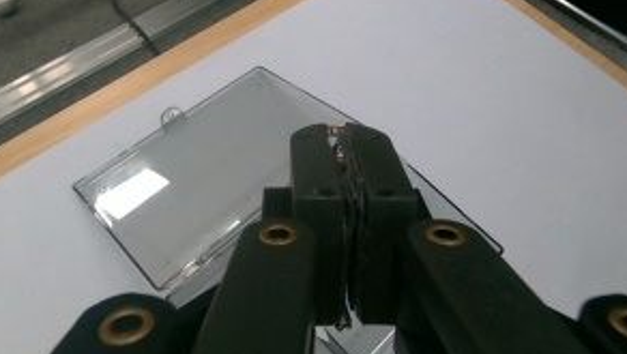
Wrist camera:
1. Check whether the spot at pixel <222, 189> lies at a greater depth than the tabletop at <516, 78>.
No.
2. Check whether the spot at pixel <224, 22> lies at a greater depth than the spot at pixel <256, 146>.
Yes.
3. Check whether the spot at pixel <286, 43> lies at a greater depth than the spot at pixel <278, 213>.
Yes.
4. Calculate the distance from the spot at pixel <256, 146> to the tabletop at <516, 78>. Answer in inches. Leave out the unit.
10.3
5. How far is the spot at pixel <555, 80> from the spot at pixel <278, 213>, in inches? Leave out the unit.
17.4
6. depth from camera for the spot at pixel <406, 106>
Answer in inches. Leave out the unit.
16.4
